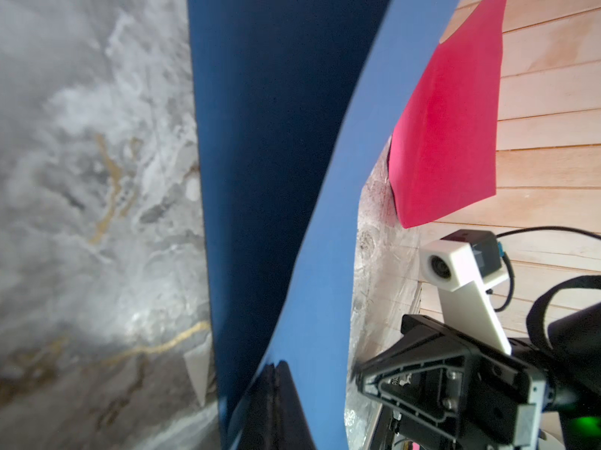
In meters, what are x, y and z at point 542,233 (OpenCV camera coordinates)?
(0.448, 0.016, 0.517)

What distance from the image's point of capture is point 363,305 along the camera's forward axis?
0.681 ft

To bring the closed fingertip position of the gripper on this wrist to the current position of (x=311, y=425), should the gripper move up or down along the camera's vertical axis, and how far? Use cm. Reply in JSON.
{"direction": "down", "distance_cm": 4.9}

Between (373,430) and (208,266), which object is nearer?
(208,266)

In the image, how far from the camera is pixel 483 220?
0.553 meters

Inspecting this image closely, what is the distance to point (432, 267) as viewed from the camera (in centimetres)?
22.3

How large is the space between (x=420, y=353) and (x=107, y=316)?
0.709 feet

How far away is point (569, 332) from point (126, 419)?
0.301 meters

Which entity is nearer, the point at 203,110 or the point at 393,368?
the point at 203,110

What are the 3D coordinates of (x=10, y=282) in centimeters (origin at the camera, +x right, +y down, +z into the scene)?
(-4.7, 0.9, 3.6)

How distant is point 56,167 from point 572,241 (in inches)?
27.61

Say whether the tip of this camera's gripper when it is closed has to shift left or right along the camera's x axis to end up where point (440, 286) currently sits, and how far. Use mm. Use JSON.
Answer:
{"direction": "right", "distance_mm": 123}

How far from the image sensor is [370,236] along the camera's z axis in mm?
206

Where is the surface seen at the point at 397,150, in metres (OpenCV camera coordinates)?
(0.084, -0.062, 0.234)

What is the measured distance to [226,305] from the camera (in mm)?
72

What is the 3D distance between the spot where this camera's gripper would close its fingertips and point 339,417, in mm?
114

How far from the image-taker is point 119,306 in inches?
1.96

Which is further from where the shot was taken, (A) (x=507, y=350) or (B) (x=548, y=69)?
(B) (x=548, y=69)

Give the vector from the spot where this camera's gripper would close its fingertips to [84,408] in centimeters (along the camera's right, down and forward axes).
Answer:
(-3.4, -1.7, -4.9)

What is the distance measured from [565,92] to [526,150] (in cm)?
9.1

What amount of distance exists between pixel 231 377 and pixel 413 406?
0.605 feet

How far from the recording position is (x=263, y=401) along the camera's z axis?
0.071 m

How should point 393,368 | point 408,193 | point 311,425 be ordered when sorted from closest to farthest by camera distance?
point 311,425
point 393,368
point 408,193

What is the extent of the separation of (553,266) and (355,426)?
52.6cm

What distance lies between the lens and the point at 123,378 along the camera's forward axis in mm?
51

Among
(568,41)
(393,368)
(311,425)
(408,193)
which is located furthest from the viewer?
(568,41)

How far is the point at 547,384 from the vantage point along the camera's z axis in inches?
8.18
